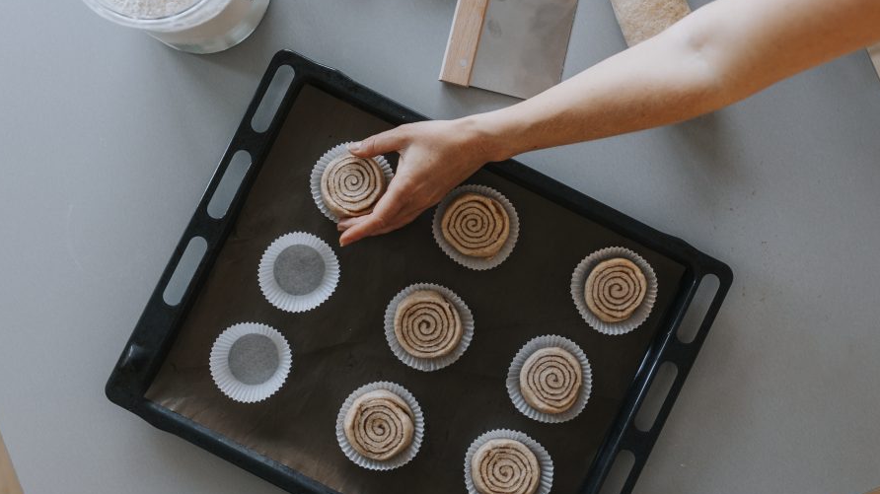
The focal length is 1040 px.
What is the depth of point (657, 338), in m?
0.925
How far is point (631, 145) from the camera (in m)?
0.951
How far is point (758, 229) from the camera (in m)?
0.956
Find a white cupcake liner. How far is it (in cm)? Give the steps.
Pixel: (399, 457)
Opposite edges: (356, 464), (406, 388)
Size in pixels = sqrt((406 - 356)**2 + (464 - 388)**2) = 91 px
True size ~ 7.8 cm
Depth = focal length * true size / size in pixels = 1040 * 7.8 / 91 = 89.1 cm
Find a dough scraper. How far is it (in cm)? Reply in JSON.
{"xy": [509, 27], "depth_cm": 94.4}
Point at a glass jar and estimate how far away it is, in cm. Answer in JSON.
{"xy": [199, 16], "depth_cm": 82.6}
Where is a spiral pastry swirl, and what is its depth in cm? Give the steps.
Pixel: (380, 425)
Opposite edges: (344, 418), (412, 431)
Size in pixels = sqrt((412 - 344)**2 + (431 - 418)**2) = 69 px
True size ~ 5.9 cm
Depth = focal length * true size / size in pixels = 1040 * 5.9 / 69 = 88.9 cm
